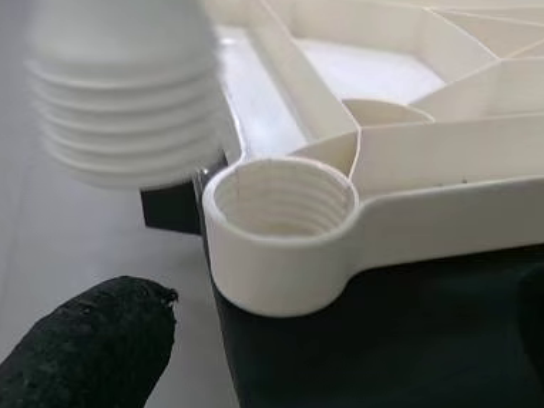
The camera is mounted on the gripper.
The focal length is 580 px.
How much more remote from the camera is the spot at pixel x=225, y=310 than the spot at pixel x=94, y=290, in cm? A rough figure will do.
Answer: 9 centimetres
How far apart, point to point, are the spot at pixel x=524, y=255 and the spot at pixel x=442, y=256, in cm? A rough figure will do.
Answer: 3 centimetres
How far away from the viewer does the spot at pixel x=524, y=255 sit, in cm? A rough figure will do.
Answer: 19 centimetres
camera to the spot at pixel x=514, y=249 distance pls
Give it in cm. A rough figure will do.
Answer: 19 centimetres
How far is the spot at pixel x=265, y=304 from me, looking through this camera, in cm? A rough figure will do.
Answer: 17 centimetres
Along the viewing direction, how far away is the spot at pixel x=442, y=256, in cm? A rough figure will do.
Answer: 18 centimetres
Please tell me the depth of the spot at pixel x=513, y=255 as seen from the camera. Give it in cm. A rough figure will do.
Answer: 19 centimetres
